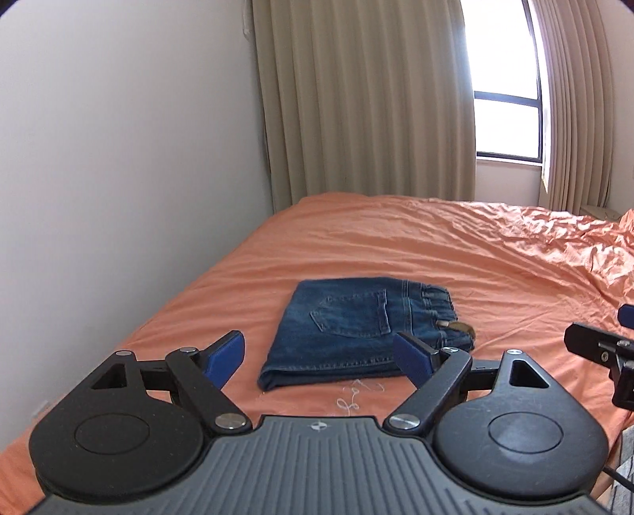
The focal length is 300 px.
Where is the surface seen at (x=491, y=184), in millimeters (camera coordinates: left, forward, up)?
(-1137, 1653, 532)

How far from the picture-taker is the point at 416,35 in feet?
4.24

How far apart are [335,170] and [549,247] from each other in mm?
1335

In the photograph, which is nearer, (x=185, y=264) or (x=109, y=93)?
(x=109, y=93)

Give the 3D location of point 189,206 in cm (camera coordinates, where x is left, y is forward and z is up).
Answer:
(54.4, 114.9, 24.8)

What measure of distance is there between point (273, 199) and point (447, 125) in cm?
120.3

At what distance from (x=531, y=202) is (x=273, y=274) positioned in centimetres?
186.7

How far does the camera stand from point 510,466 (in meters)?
0.04

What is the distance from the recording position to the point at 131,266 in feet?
2.80

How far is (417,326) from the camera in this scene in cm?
43.5

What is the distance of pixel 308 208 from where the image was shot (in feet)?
3.65

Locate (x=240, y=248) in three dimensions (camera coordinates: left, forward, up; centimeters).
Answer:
(22.2, 82.3, 4.8)

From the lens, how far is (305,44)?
1469mm

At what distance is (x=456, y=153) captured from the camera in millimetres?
1520

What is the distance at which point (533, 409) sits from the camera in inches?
2.14

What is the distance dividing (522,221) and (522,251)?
11.61 inches

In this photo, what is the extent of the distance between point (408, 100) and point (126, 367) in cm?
179.1

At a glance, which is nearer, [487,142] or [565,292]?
[565,292]

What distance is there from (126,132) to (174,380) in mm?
1016

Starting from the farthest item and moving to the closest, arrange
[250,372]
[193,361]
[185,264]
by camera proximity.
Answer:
[185,264], [250,372], [193,361]

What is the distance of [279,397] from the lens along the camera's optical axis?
36.5 cm

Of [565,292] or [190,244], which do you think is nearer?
[565,292]

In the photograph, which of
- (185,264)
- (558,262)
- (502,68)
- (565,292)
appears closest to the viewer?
(565,292)
